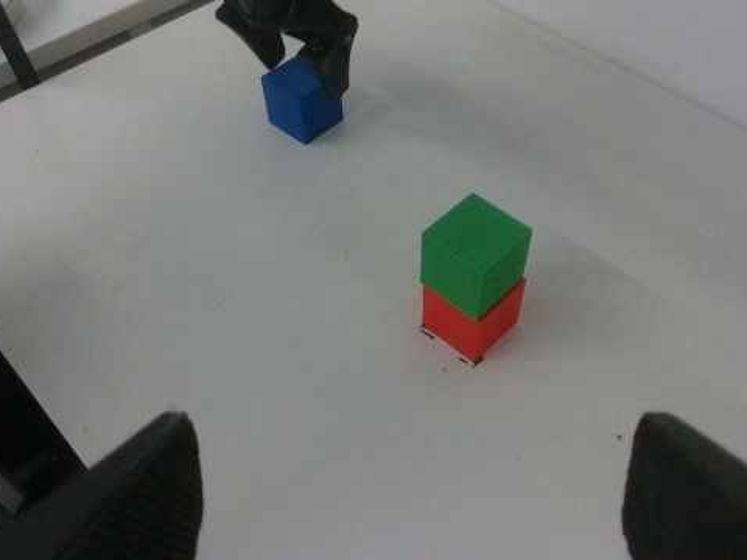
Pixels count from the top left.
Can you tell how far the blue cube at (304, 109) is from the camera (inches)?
Around 24.0in.
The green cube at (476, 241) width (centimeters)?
Around 6.7cm.
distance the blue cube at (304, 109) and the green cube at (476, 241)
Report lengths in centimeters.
Around 24.9cm.
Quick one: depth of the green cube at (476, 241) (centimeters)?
Around 43.1cm.
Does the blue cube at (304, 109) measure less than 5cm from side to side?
No.
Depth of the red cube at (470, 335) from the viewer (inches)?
Around 18.6in.
